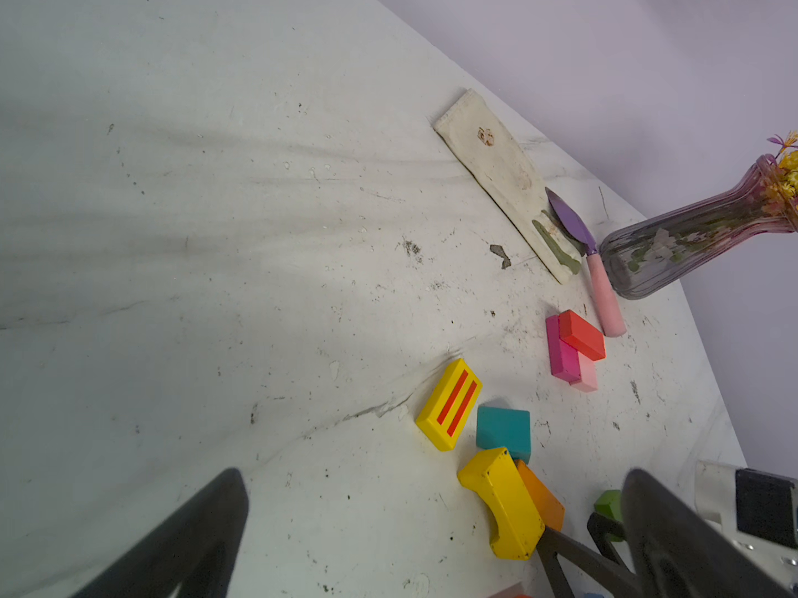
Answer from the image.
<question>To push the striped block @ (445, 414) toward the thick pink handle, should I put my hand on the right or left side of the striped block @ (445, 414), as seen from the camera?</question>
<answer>Left</answer>
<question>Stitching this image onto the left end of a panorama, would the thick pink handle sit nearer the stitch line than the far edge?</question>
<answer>Yes</answer>
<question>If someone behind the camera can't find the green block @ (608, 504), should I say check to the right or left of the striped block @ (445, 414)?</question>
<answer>Right</answer>
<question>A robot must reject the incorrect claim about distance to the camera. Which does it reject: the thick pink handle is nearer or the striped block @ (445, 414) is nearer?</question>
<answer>The thick pink handle is nearer</answer>
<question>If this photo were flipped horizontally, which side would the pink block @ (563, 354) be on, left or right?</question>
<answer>Left</answer>
